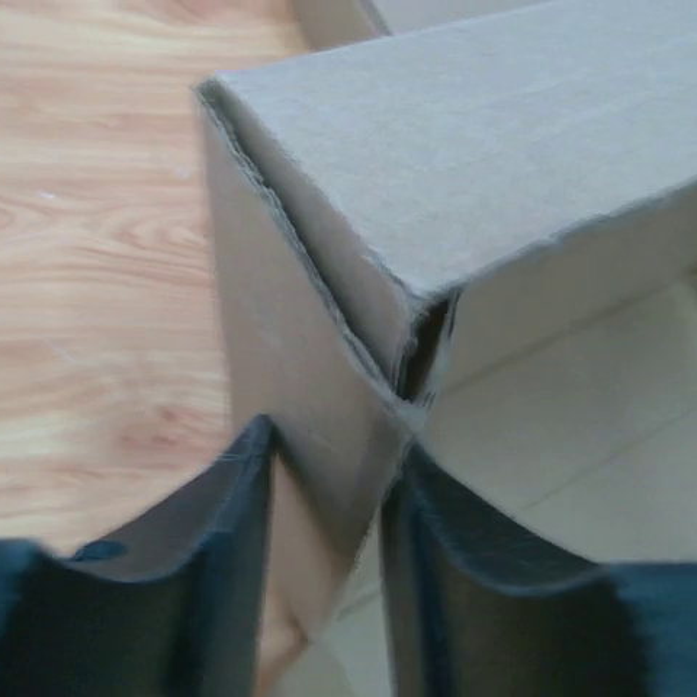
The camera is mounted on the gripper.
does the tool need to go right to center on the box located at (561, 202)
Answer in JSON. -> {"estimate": true}
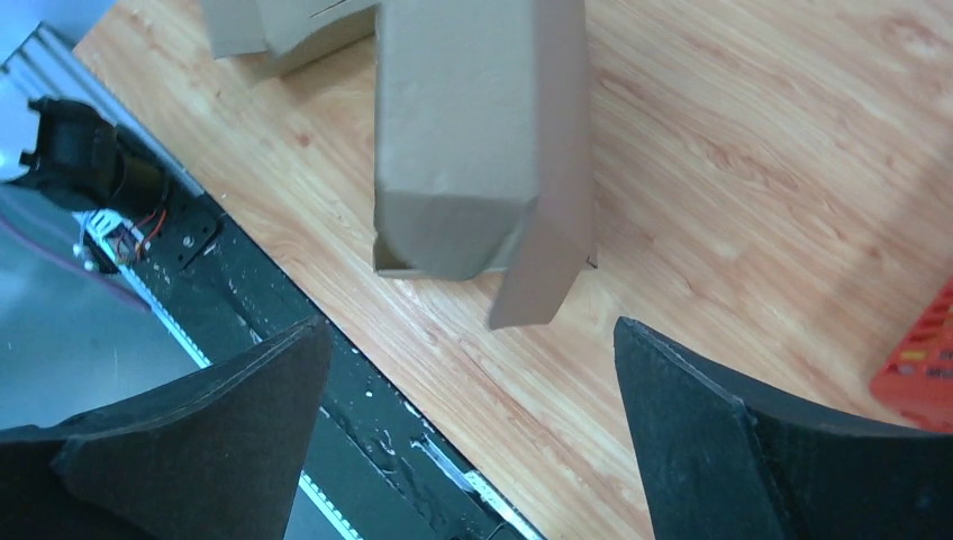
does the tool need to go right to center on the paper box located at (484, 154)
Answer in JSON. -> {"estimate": true}
